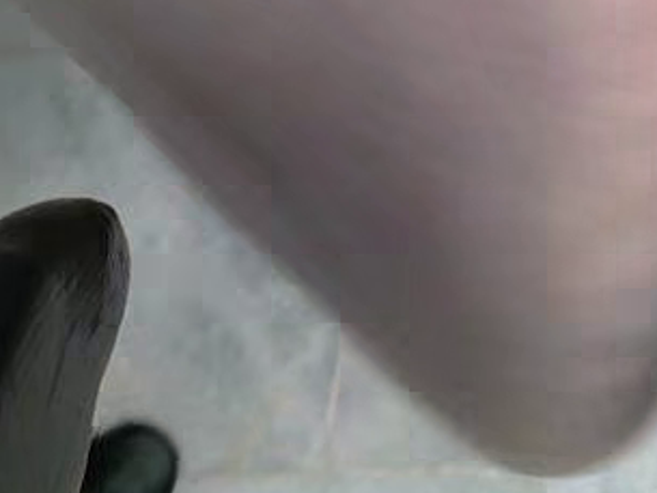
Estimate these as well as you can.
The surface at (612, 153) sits 0.076 meters from the camera.
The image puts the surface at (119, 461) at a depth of 0.585 meters.
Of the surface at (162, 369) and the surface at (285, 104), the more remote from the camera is the surface at (162, 369).
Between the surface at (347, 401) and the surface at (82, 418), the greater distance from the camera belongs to the surface at (347, 401).
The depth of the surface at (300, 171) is 0.079 meters.
